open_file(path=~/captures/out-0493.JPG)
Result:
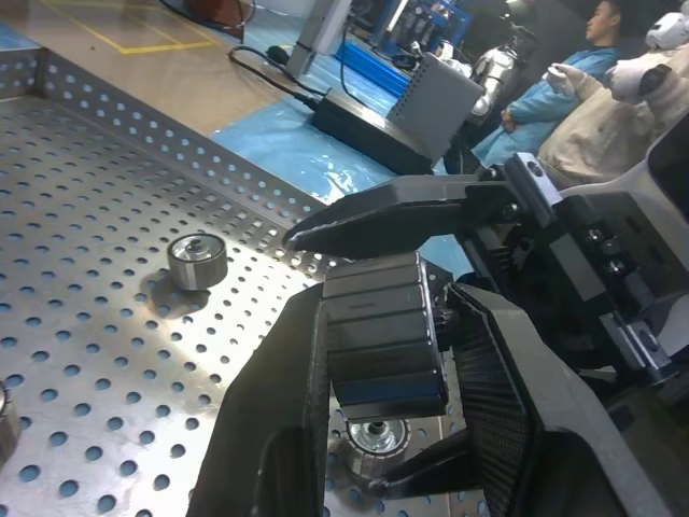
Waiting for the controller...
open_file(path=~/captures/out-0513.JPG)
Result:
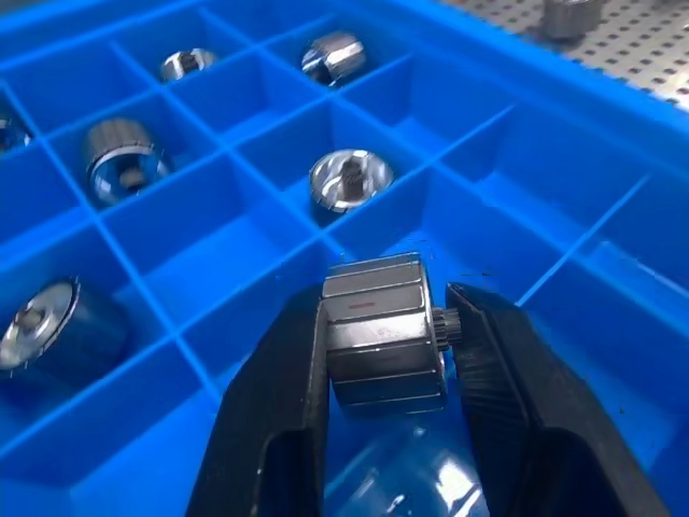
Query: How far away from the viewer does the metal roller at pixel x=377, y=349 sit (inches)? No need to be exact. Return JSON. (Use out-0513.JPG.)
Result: {"result_in": 3}
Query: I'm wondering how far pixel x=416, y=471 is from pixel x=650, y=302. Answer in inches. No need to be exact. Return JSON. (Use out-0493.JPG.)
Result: {"result_in": 3}
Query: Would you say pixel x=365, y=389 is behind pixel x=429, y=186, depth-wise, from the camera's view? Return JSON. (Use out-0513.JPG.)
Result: {"result": false}
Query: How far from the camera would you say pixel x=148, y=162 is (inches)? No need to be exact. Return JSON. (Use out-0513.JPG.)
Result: {"result_in": 7}
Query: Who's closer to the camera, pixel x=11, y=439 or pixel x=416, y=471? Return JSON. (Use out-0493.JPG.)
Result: {"result": "pixel x=416, y=471"}
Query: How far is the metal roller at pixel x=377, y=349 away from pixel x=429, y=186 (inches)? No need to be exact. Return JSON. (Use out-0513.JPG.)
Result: {"result_in": 4}
